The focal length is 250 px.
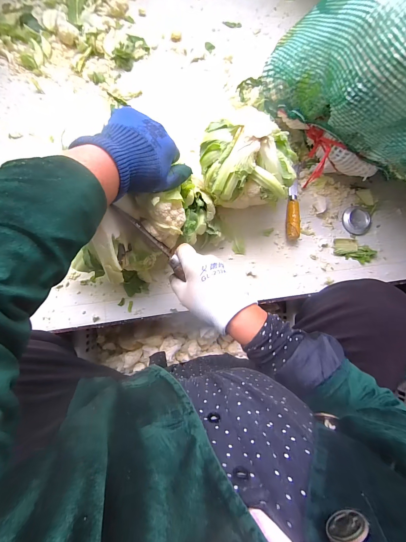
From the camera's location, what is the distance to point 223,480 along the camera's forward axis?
0.171 metres

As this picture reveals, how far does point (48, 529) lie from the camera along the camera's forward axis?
124 millimetres

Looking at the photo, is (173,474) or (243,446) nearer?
(173,474)

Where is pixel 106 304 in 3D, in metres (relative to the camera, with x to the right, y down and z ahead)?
(-0.191, 0.067, 0.488)

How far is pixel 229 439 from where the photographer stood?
212mm

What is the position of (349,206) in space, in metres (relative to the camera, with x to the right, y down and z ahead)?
(0.334, -0.147, 0.561)

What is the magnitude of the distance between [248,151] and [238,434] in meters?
0.382

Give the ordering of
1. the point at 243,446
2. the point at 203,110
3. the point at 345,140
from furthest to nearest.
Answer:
1. the point at 203,110
2. the point at 345,140
3. the point at 243,446

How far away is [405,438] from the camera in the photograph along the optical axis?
22.9 centimetres

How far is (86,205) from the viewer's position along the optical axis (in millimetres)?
258

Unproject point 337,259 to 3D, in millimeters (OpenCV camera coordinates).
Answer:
(298, -26, 546)

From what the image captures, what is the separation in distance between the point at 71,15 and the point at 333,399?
35.83 inches

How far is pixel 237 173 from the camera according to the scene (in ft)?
1.326

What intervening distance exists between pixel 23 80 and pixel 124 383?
67.3 cm

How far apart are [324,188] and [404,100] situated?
21.8 centimetres

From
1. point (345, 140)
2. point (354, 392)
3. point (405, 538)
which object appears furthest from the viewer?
point (345, 140)

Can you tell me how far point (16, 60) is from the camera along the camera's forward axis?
1.764 ft

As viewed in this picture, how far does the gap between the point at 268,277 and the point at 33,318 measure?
471mm

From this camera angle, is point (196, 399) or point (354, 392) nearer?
point (196, 399)

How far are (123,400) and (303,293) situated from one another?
0.409 metres

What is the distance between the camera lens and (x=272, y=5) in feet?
2.021

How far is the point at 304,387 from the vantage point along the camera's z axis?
29.4 cm
